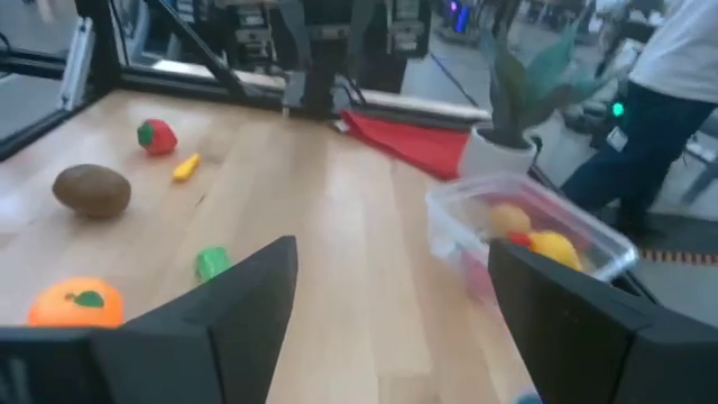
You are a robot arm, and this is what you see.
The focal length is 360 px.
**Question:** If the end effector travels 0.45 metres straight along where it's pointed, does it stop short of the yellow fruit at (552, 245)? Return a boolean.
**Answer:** False

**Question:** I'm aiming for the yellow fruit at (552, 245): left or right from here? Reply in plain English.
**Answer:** That's right.

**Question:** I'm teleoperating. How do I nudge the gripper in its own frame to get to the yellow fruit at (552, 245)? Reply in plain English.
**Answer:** Move 0.206 metres to the right, 0.135 metres down and 0.263 metres forward.

